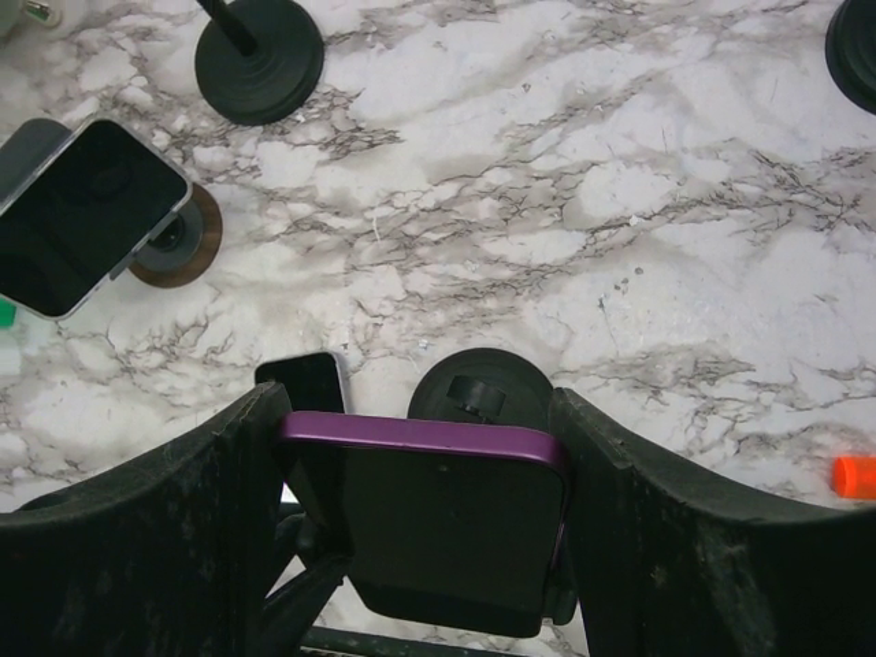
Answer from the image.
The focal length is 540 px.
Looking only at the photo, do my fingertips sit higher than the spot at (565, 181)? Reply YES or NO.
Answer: NO
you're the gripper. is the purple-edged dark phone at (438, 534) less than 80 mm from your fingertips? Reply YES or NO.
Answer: YES
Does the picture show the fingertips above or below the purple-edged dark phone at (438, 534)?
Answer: above
